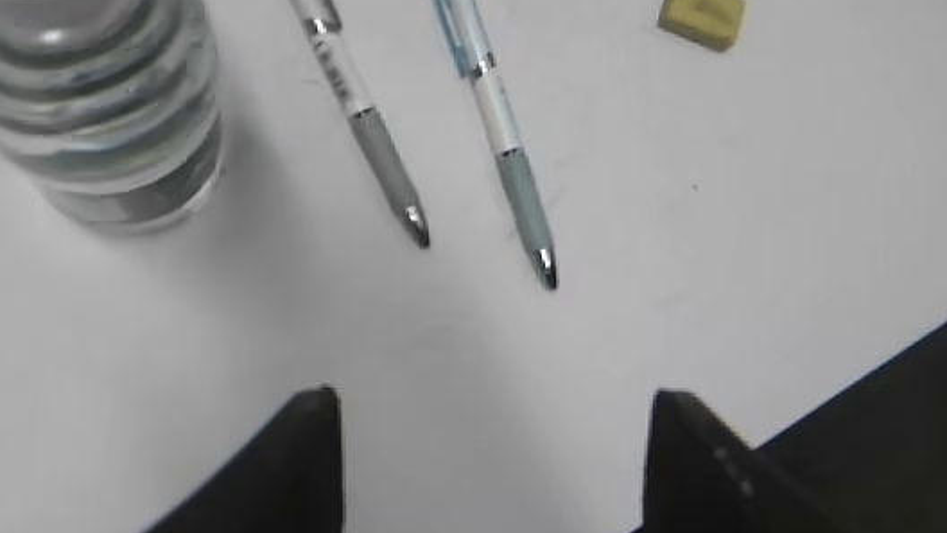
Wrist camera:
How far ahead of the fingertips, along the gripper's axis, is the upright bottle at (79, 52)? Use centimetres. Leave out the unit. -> 6.6
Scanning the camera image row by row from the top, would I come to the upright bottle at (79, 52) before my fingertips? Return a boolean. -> true
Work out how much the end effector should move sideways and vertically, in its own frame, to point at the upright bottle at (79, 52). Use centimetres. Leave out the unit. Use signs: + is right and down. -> -7.7, -4.1
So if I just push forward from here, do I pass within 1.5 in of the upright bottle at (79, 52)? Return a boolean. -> false
